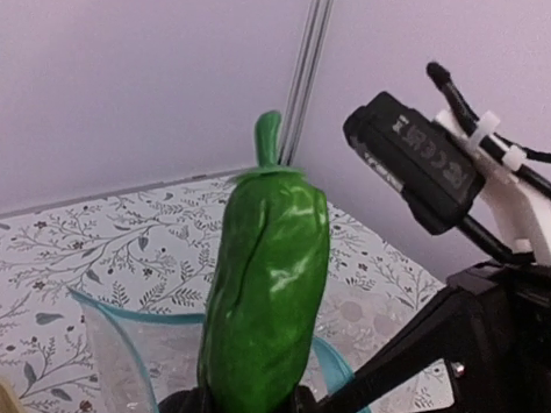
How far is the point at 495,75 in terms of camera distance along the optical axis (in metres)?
0.530

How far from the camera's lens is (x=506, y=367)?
0.347 ft

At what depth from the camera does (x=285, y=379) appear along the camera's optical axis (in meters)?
0.085

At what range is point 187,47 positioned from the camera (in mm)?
597

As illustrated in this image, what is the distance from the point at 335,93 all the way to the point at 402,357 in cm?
70.8

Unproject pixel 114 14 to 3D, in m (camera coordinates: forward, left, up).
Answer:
(0.485, 0.225, 0.273)

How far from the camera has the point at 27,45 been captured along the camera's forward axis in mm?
421

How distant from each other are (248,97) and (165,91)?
184 mm

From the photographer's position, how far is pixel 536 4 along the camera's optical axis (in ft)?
1.481

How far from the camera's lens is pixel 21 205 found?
522mm

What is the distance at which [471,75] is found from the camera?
0.560 m

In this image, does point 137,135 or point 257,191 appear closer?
point 257,191

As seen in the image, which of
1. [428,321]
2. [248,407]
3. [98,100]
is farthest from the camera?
[98,100]

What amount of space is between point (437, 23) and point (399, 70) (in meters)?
0.111

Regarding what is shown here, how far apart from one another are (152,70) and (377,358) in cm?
56.5

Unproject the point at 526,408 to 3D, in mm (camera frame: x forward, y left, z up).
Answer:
(101, -83, -65)

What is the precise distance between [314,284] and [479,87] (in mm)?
600

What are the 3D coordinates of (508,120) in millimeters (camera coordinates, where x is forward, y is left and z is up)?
(530, -360, 130)

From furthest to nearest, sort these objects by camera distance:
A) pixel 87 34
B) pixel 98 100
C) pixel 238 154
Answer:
1. pixel 238 154
2. pixel 98 100
3. pixel 87 34

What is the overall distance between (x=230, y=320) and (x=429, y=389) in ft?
1.391

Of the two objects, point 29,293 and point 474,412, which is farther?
point 29,293

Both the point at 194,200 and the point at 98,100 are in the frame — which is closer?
the point at 98,100

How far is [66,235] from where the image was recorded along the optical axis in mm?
493
